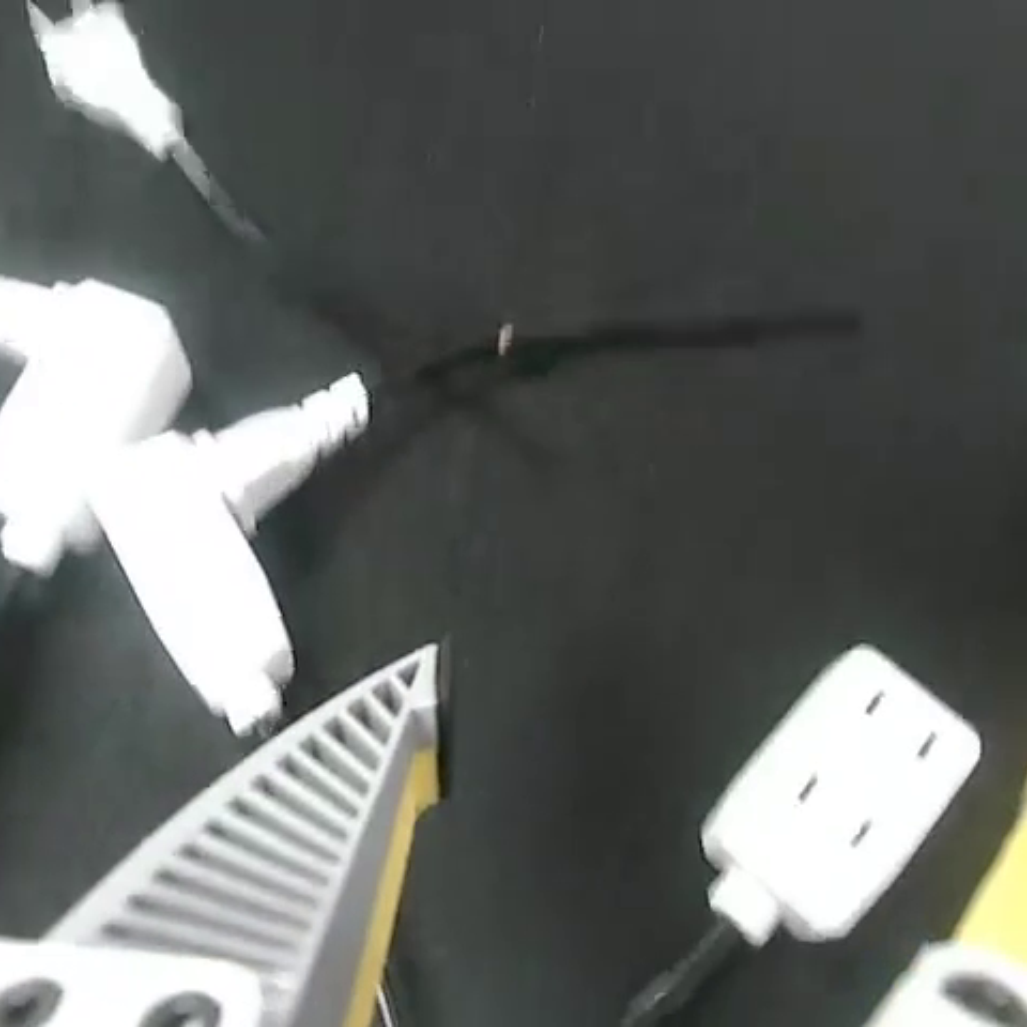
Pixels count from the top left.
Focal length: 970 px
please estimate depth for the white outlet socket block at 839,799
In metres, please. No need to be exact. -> The estimated depth of the white outlet socket block at 839,799 from the camera is 0.18 metres.
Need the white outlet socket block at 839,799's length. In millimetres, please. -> The physical length of the white outlet socket block at 839,799 comes to roughly 61 millimetres.
